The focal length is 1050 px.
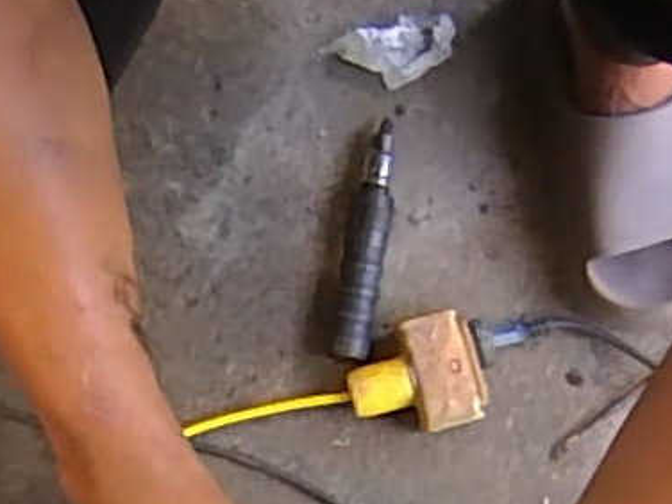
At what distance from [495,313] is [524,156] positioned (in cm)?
11.6

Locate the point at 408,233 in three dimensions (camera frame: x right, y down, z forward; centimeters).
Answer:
(5.3, -1.4, 75.8)

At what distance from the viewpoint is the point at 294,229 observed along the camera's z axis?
2.507ft

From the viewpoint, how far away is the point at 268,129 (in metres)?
0.784

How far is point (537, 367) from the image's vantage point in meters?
0.737

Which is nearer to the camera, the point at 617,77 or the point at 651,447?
the point at 651,447

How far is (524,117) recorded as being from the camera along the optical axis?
2.509ft

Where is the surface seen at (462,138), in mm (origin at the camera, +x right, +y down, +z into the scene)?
(94, -84, 776)

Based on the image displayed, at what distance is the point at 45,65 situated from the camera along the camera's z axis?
0.414 metres

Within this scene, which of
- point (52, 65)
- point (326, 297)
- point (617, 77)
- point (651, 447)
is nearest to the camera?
point (651, 447)

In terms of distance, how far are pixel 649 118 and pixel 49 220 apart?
432mm

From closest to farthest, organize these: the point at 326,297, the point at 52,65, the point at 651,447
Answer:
the point at 651,447
the point at 52,65
the point at 326,297

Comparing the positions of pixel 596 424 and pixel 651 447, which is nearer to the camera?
pixel 651 447

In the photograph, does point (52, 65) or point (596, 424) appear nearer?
point (52, 65)

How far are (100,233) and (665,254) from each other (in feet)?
1.474

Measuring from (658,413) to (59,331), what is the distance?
223 mm

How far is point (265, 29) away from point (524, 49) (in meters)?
0.196

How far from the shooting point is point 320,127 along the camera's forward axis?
30.76 inches

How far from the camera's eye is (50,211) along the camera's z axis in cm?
41.0

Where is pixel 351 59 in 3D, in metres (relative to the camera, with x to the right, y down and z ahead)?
(0.012, -0.143, 0.781)

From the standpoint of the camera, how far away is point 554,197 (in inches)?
29.07

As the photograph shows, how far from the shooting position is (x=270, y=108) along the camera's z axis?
0.787m

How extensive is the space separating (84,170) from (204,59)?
1.267 feet
